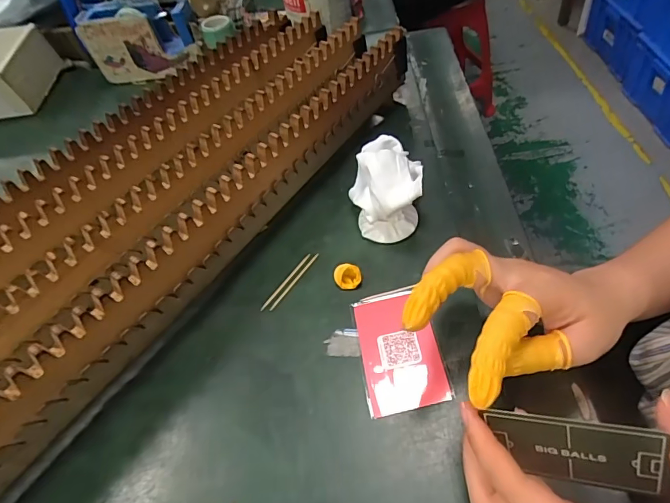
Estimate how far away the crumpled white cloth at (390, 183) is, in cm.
37.4
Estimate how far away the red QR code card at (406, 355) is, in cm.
31.2
